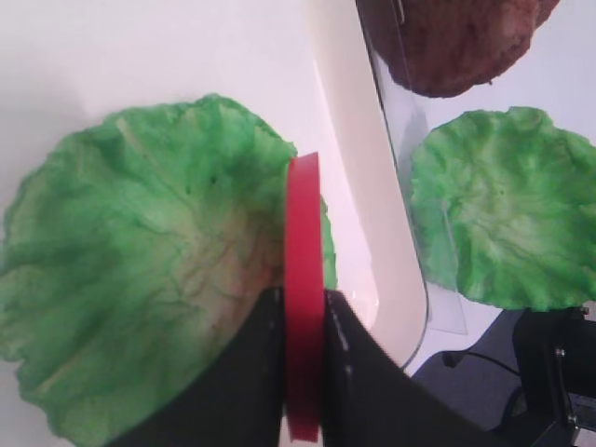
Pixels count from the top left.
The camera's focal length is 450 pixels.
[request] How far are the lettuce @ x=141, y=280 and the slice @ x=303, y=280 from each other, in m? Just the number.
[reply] 0.061
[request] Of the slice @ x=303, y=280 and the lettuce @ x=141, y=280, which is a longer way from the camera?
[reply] lettuce
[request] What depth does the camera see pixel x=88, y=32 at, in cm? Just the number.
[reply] 14.6
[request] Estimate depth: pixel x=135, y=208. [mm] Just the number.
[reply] 135
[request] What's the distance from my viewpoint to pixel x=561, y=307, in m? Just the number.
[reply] 0.252
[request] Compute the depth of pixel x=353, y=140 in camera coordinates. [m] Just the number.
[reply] 0.222
